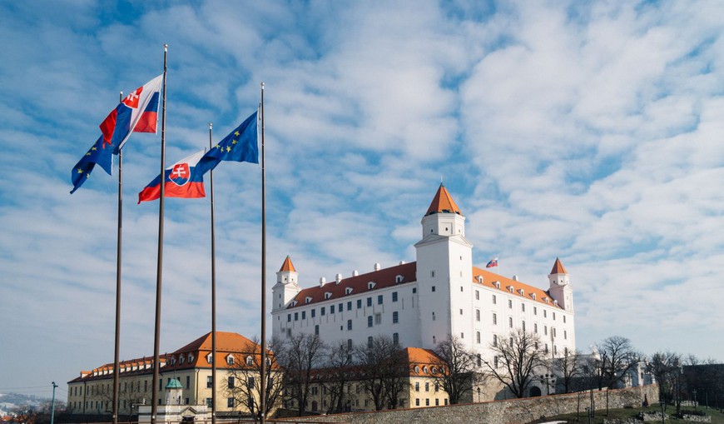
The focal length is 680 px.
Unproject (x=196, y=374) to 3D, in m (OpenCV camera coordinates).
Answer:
(-19.03, 18.69, 78.12)

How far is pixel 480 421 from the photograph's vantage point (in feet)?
207

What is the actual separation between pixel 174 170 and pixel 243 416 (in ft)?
160

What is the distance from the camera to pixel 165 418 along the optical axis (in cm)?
5769

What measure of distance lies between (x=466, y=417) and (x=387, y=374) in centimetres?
1477

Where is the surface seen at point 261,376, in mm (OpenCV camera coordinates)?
(-3687, 6059, 24938)

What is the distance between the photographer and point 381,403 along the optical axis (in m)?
75.0

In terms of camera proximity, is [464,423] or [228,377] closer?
[464,423]

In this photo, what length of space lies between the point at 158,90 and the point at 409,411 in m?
40.6

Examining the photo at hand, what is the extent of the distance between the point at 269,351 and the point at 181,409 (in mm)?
20239

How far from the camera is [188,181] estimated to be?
29.1 metres

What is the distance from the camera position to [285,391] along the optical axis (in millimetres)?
76812

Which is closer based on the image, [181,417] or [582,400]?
[181,417]

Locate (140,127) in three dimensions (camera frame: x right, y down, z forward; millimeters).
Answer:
(-8518, -3228, 26047)

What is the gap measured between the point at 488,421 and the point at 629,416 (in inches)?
888

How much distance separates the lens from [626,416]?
252ft

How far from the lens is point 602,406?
257 feet

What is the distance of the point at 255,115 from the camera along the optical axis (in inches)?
1076

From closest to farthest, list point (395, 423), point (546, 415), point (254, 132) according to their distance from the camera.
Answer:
point (254, 132) < point (395, 423) < point (546, 415)

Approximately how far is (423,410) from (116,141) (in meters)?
41.4

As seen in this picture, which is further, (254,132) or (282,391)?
(282,391)

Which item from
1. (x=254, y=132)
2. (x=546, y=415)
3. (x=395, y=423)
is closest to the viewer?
(x=254, y=132)

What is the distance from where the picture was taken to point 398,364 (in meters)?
77.4
